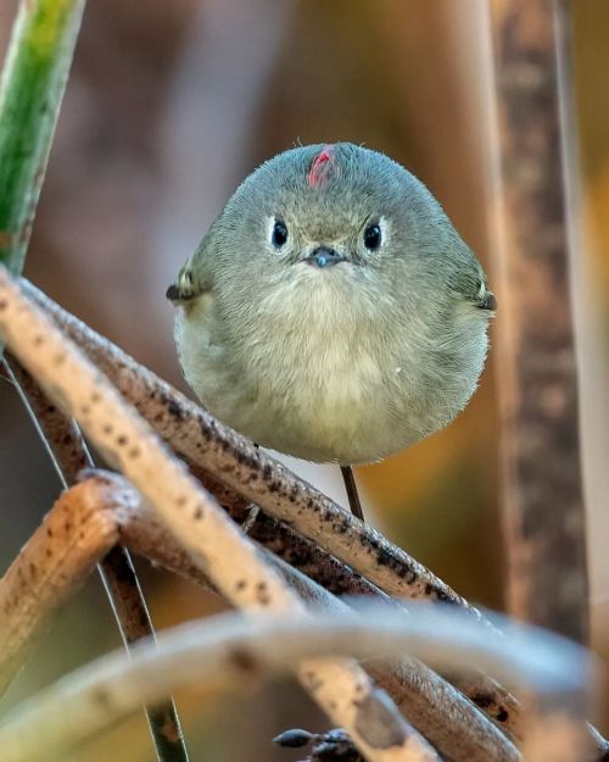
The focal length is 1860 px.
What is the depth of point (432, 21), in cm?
44.2
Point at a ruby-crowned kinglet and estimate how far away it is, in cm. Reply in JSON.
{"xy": [333, 309], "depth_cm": 31.9}
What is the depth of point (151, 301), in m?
0.44
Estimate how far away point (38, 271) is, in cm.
43.8
